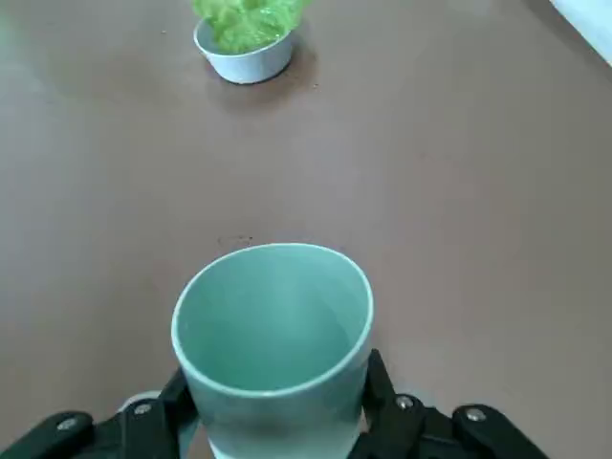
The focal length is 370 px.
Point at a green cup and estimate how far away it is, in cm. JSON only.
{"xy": [273, 320], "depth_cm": 15.1}
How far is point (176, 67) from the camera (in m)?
0.483
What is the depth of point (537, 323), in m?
0.263
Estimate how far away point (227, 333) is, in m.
0.144
